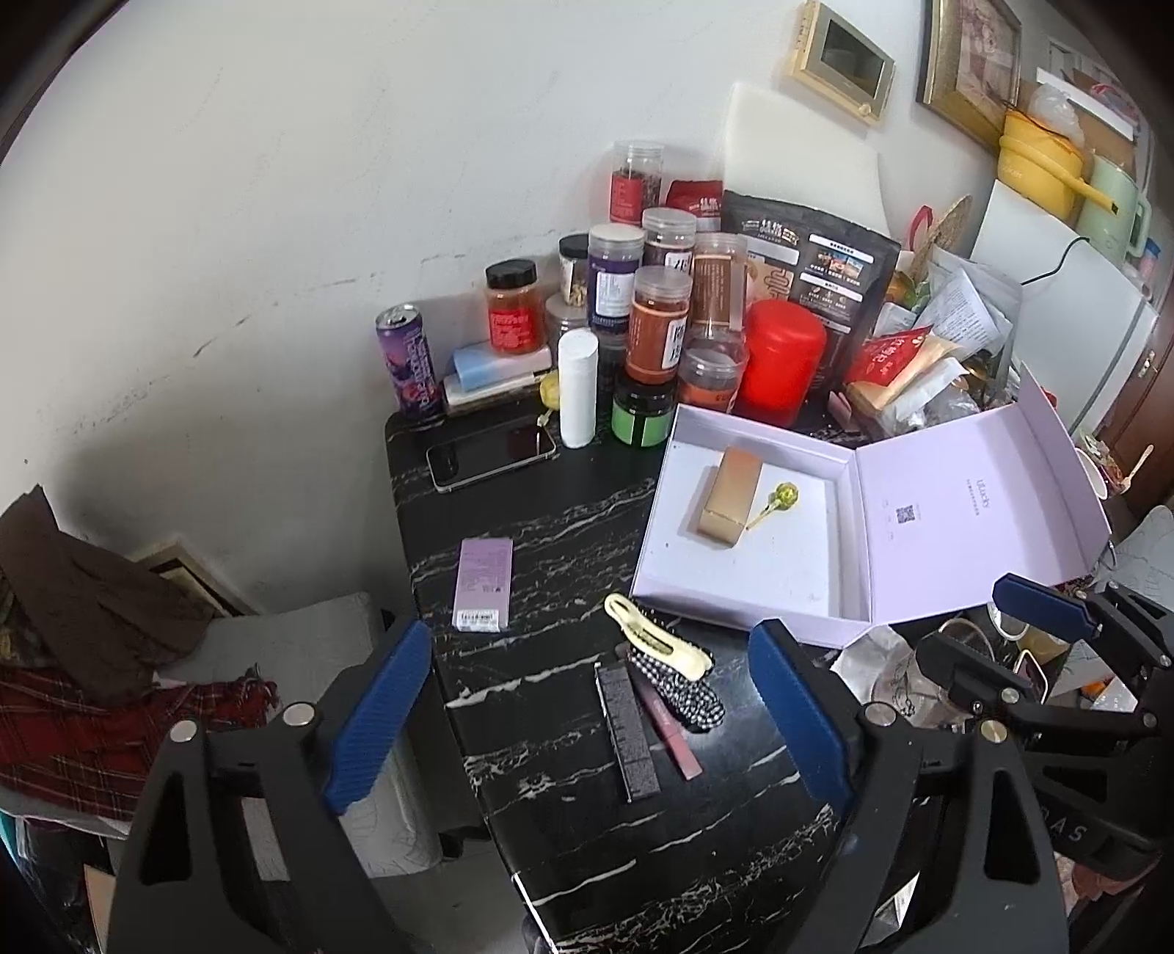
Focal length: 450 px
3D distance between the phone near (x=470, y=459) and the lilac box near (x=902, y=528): 18.3 inches
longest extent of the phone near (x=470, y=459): 5.7 inches
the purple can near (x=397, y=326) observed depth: 17.3 inches
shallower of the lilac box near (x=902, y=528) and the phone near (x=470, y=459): the lilac box
